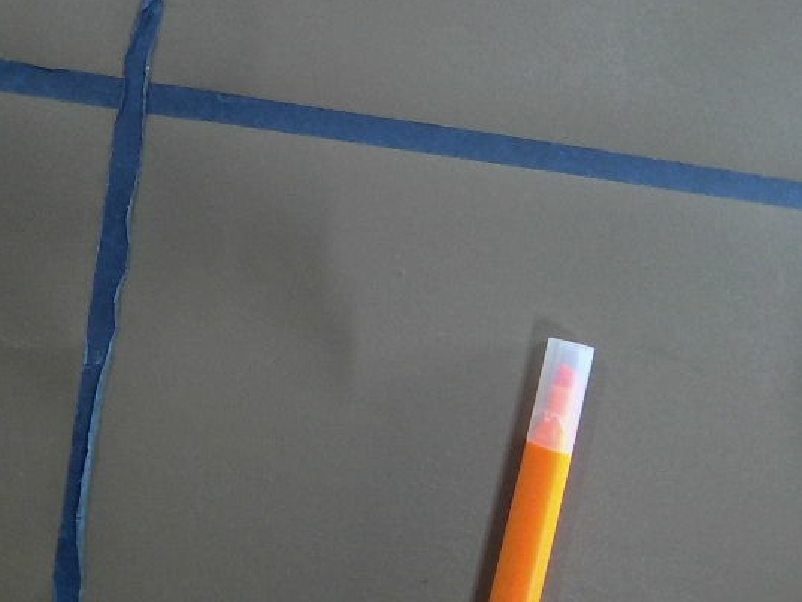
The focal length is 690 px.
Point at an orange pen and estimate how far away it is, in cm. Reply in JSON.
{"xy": [566, 369], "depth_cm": 23.0}
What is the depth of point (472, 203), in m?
0.234
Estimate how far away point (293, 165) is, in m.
0.225
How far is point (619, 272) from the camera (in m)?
0.242
